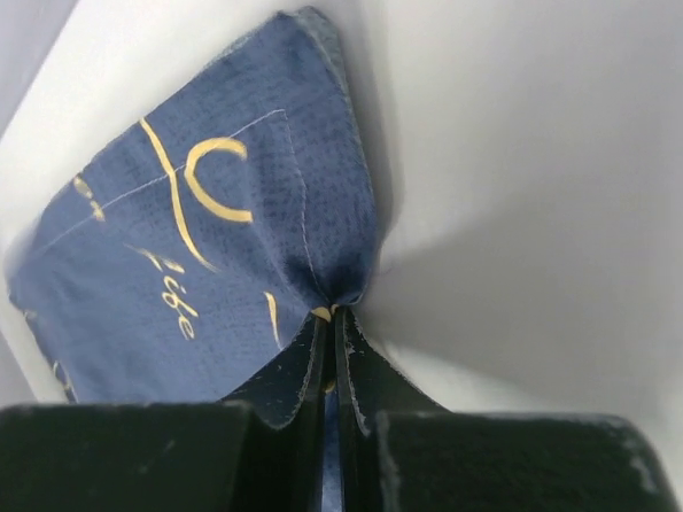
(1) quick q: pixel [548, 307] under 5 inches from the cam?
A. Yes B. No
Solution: A
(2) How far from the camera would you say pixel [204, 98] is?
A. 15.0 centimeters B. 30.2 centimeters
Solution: A
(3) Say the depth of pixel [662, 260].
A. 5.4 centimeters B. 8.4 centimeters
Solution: B
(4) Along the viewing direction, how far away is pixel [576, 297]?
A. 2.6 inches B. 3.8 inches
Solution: B
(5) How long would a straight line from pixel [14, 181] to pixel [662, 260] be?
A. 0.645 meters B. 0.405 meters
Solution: B
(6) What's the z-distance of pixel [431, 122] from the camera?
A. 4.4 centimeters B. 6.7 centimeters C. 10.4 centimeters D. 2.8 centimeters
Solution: C
